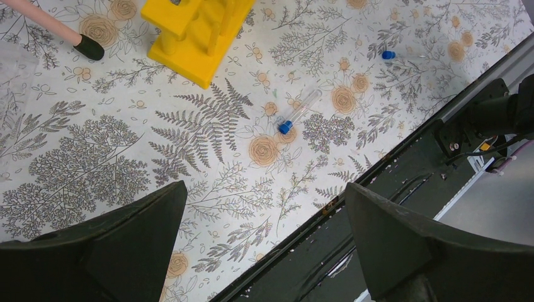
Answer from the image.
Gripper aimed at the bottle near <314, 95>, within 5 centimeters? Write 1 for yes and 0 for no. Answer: 0
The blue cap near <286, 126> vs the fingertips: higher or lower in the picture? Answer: In the picture, the blue cap near <286, 126> appears higher than the fingertips.
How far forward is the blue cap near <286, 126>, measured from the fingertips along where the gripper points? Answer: 176 millimeters from the fingertips.
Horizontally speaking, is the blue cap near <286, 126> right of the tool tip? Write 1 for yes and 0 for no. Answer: 1
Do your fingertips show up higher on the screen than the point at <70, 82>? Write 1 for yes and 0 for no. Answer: 0.
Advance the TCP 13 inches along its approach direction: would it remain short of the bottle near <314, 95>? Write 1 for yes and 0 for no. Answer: 0
